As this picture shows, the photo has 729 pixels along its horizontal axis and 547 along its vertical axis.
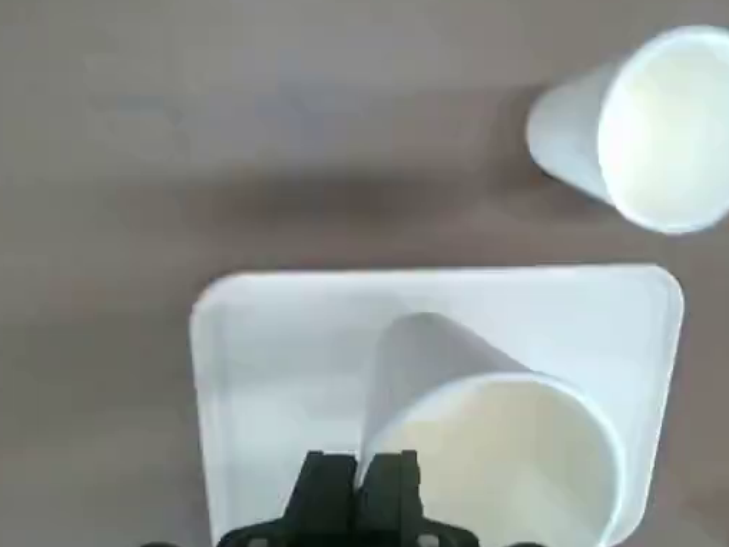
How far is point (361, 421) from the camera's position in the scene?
34.6cm

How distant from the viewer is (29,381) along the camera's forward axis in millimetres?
319

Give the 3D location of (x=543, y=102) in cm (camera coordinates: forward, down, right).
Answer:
(29.9, -9.2, 9.7)

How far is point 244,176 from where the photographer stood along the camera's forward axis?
0.306 m

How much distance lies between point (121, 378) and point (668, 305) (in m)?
0.342

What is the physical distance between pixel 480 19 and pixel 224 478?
0.308m

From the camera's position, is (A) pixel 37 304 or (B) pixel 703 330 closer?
(A) pixel 37 304

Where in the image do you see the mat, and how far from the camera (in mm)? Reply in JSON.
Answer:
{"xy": [279, 342], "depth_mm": 327}

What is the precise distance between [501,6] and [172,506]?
353 mm

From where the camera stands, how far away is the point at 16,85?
0.931 ft

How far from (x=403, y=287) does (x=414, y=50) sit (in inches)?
5.10

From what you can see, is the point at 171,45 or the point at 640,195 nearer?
the point at 640,195

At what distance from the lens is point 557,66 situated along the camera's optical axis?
311 millimetres

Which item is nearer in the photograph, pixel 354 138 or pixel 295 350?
pixel 354 138

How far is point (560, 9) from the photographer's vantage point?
304mm

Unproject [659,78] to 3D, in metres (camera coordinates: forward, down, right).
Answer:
(0.255, -0.091, 0.138)

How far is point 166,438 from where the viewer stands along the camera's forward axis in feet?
1.105

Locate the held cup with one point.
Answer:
[493, 443]

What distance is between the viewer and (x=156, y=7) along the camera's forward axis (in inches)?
11.12
